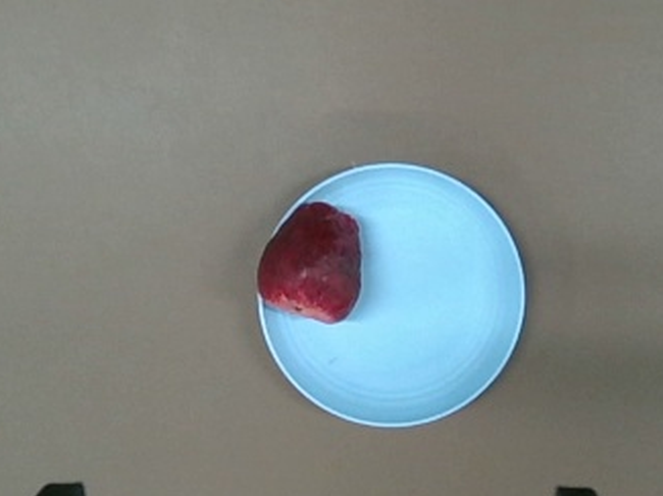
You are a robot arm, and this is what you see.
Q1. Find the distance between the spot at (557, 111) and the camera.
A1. Roughly 23.4 inches

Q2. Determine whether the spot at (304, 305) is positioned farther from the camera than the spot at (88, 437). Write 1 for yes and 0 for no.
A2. 0

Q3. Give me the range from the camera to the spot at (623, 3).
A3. Roughly 23.0 inches

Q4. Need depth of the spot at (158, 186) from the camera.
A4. Roughly 24.3 inches

